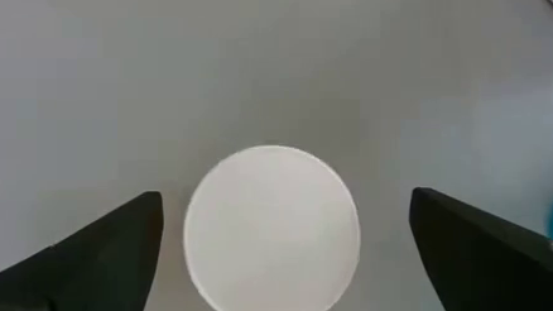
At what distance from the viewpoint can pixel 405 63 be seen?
0.614 feet

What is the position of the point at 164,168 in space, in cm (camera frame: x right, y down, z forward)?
(-4.4, 0.5, 16.2)

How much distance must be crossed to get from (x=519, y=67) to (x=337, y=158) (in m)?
0.102

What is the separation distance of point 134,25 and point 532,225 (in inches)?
7.62

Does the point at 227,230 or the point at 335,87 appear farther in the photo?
the point at 335,87

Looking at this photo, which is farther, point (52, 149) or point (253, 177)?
point (52, 149)

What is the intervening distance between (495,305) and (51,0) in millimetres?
181

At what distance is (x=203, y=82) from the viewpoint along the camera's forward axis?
0.554ft

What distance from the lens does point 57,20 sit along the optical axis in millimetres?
160

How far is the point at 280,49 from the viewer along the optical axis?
0.177 metres

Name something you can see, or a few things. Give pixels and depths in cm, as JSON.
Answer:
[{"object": "white cap", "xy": [272, 237], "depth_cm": 9.9}]

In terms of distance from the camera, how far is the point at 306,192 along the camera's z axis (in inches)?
4.02

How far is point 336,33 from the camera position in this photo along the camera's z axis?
18.3 cm

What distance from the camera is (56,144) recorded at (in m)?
0.155

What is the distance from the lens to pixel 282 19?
7.04 inches

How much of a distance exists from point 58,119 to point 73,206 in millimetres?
35

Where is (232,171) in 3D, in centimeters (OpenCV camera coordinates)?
(-1.1, 0.4, 10.0)

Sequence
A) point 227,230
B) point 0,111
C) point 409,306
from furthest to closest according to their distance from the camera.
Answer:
point 409,306, point 0,111, point 227,230
